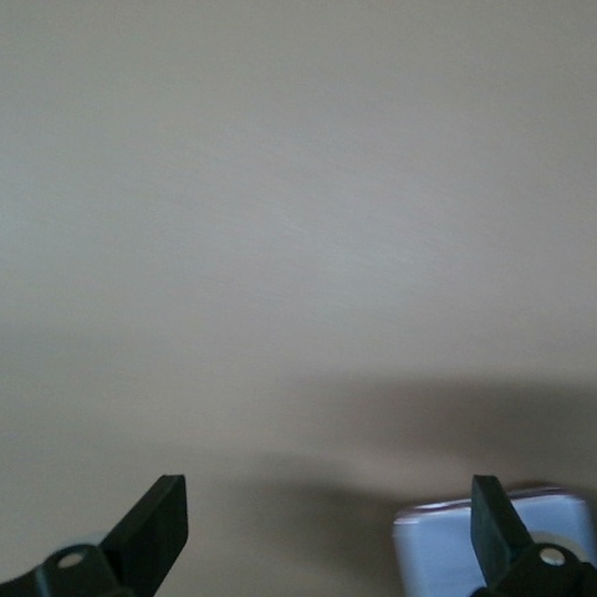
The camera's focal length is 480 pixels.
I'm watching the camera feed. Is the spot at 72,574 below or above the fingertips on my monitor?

below

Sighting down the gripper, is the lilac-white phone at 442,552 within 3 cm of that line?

no

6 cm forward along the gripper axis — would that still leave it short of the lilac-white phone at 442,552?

no

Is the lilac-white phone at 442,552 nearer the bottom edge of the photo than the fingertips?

yes

